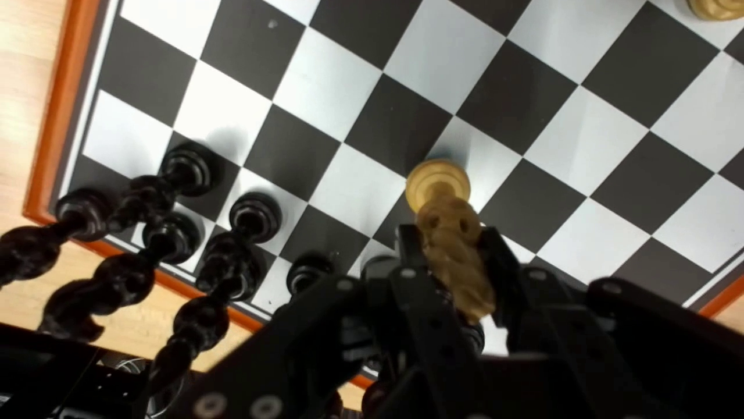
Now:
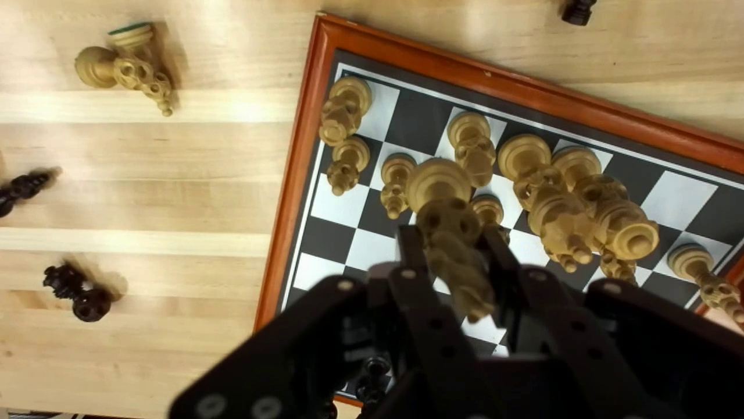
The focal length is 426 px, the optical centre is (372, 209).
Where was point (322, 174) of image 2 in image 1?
out of view
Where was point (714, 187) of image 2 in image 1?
out of view
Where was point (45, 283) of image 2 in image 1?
out of view
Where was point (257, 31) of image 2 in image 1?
out of view
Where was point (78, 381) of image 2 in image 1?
out of view
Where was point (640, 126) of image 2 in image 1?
out of view
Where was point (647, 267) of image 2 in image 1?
out of view
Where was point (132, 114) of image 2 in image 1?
out of view
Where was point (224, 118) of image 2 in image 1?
out of view
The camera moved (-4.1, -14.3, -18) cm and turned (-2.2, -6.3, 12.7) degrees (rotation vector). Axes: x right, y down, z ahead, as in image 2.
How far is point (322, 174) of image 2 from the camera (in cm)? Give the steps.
Match in image 1: out of view, so can't triangulate
Depth ≈ 32.9 cm
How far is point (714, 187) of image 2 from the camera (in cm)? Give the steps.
Match in image 1: out of view, so can't triangulate
Depth ≈ 30.2 cm
